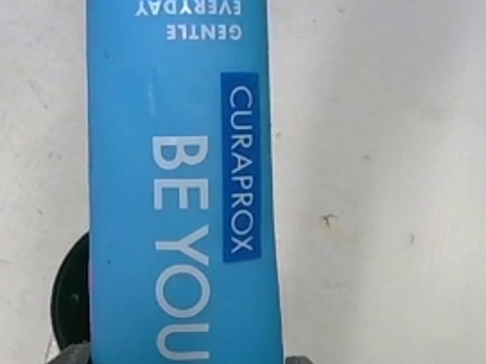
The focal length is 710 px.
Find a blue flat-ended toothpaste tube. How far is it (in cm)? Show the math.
Pixel: (183, 248)
Endpoints: (90, 189), (269, 188)
Apparent size = √((269 - 90)² + (189 - 188)²) = 179 px
Physical size ≈ 3.2 cm
Distance from the camera = focal length × physical size / apparent size = 710 × 3.2 / 179 = 12.7 cm
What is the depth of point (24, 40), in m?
0.45
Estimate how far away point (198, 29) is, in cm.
11.9
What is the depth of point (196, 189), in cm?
12.3
